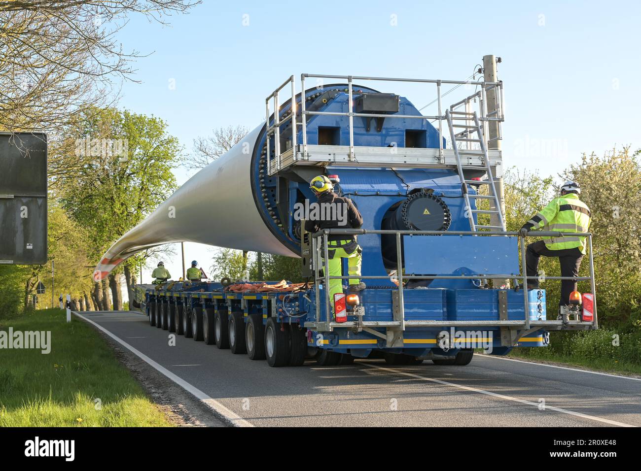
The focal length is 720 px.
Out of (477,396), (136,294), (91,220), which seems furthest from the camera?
(91,220)

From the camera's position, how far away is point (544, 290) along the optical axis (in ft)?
31.3

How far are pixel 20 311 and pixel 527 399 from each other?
3212 centimetres

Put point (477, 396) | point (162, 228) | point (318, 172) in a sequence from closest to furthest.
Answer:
point (477, 396)
point (318, 172)
point (162, 228)

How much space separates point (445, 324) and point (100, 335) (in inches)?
528

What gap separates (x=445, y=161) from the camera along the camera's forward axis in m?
11.1

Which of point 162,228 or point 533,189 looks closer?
point 162,228

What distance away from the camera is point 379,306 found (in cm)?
880

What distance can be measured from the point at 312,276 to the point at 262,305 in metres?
2.37

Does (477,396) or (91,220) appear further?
(91,220)

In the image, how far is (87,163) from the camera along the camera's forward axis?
68.0 feet

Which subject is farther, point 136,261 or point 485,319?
point 136,261

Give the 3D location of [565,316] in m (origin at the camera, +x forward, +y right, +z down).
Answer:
(9.13, 3.12, 1.03)

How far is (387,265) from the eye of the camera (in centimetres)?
1057

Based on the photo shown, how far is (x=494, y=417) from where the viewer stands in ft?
23.5

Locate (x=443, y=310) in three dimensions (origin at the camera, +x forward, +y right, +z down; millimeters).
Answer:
(9023, 1542, 946)

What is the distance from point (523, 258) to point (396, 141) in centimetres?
321

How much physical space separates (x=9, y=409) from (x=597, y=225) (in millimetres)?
13242

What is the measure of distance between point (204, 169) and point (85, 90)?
3.21 meters

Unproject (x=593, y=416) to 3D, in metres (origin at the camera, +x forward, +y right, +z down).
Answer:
(7.20, 2.74, 1.82)

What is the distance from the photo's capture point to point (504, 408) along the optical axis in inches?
302

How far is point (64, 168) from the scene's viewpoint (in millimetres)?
19281

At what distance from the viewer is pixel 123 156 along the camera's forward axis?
40.8 m
